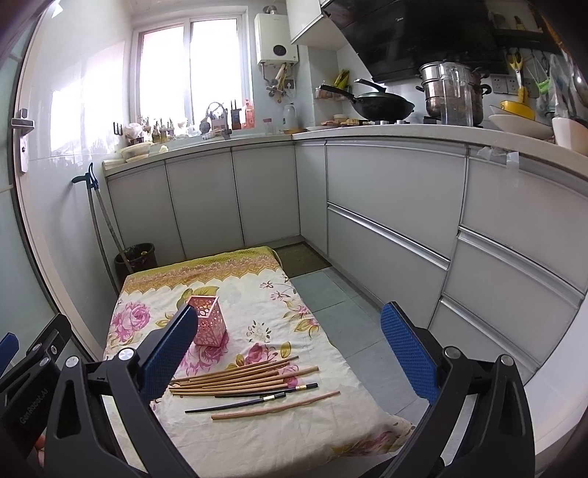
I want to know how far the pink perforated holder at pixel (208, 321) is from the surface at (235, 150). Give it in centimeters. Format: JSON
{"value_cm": 108.7}

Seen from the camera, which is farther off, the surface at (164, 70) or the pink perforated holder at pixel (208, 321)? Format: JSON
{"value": "surface at (164, 70)"}

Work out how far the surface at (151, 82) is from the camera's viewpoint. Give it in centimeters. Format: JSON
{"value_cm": 134.5}

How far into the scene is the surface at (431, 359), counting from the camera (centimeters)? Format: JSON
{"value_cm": 6.6}

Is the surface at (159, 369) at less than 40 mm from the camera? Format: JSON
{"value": false}

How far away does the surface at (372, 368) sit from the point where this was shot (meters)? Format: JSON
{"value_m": 0.690}

